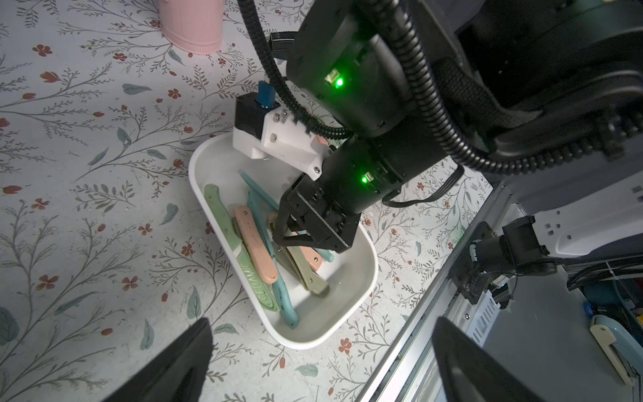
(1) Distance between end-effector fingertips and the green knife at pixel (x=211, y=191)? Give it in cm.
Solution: 24.9
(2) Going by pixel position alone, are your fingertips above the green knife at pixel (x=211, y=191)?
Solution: no
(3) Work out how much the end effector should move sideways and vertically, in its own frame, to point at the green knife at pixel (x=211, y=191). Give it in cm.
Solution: left 14.2, down 3.3
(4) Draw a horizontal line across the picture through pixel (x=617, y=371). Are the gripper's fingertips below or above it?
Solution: above
